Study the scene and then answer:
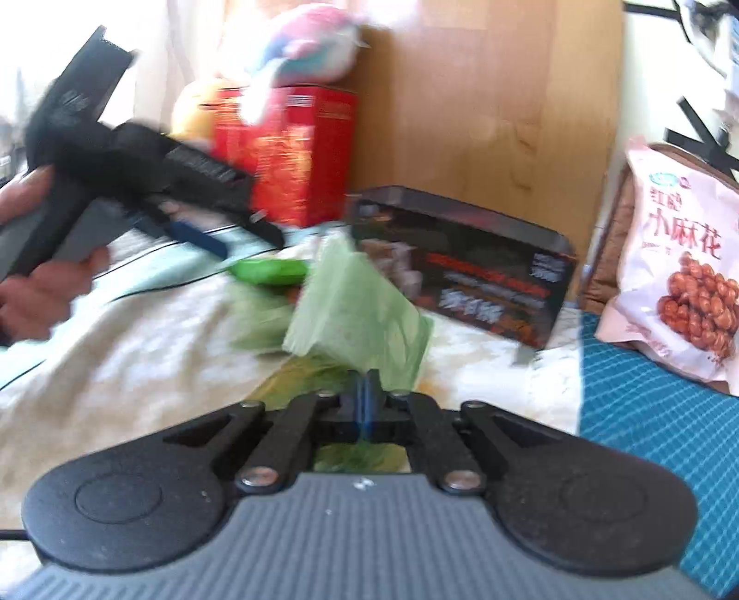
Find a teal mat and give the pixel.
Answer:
(655, 415)

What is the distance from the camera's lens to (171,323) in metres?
0.229

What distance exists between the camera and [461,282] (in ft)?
0.890

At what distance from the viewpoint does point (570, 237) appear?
37.5 cm

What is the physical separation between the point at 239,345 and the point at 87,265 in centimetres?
11.0

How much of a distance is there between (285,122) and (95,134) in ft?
1.110

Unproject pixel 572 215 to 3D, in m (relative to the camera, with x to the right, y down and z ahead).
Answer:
(0.260, -0.104, 0.361)

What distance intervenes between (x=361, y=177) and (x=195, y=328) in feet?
1.157

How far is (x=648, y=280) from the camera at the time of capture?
247 millimetres

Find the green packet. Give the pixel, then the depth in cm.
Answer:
(269, 272), 23.9 cm

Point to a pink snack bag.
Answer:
[679,272]

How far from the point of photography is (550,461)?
0.057m

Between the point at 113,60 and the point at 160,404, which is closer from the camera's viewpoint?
the point at 113,60

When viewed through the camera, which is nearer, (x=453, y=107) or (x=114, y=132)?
(x=114, y=132)

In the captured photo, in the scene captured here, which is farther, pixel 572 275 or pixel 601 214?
pixel 601 214

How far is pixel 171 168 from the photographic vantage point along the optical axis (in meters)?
0.125

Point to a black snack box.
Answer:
(462,268)

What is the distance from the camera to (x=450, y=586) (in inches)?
1.28

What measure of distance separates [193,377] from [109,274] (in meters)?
0.181

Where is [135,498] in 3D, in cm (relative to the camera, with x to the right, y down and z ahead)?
(-4.0, 3.5, 4.3)

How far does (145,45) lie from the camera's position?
51.1 cm
